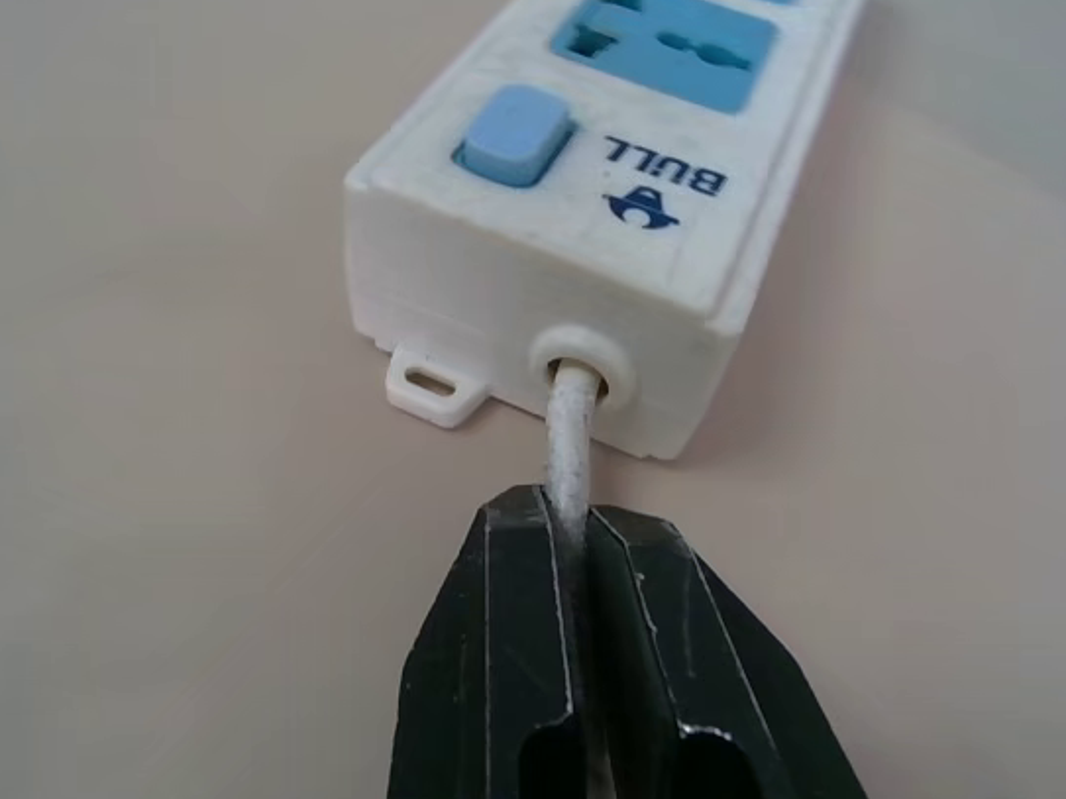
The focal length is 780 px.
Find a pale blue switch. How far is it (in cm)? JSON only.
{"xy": [519, 136], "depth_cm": 10.9}
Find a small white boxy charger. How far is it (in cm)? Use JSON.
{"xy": [576, 201], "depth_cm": 10.9}
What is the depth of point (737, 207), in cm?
11.3
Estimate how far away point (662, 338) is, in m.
0.11
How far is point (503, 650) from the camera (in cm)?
6.5
